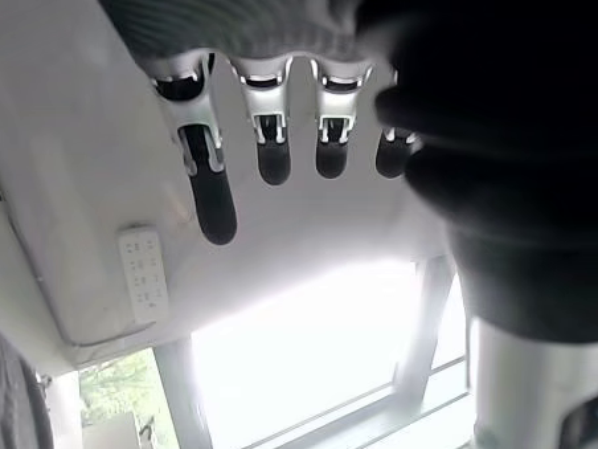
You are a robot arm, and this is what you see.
**Compute the depth of the spot at pixel 491,372 in camera coordinates.**
The camera is 7.1 centimetres from the spot at pixel 491,372.

**For this image, is the spot at pixel 16,284 less than 30 centimetres away from the camera? Write 1 for yes and 0 for no.**
0

**Which is closest to the camera between the spot at pixel 289,415 and the spot at pixel 76,330?**
That's the spot at pixel 76,330.

**Checking: how far is the spot at pixel 89,398 from the spot at pixel 76,330?**
Roughly 22.7 centimetres in a straight line.

**Find which of the spot at pixel 230,403 and the spot at pixel 89,398 lies farther from the camera.**
It's the spot at pixel 230,403.

**Tell me how far it is between the spot at pixel 230,403 and the spot at pixel 324,268.**
It's about 106.0 centimetres.

**For this image, determine the depth of the spot at pixel 324,268.**
Roughly 110.0 centimetres from the viewpoint.

